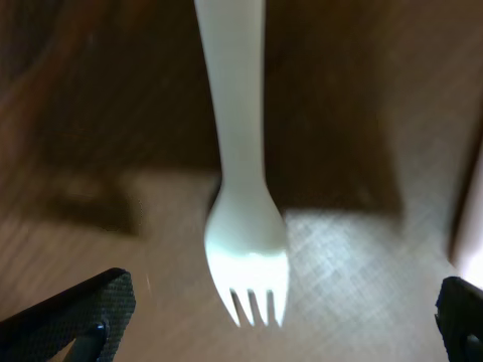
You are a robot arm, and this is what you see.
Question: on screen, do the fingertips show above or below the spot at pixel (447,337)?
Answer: Above.

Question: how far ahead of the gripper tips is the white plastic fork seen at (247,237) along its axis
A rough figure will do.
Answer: 0.02 metres.

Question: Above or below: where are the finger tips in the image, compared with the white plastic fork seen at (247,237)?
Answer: Below.

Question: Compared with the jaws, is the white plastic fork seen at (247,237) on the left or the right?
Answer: Left.

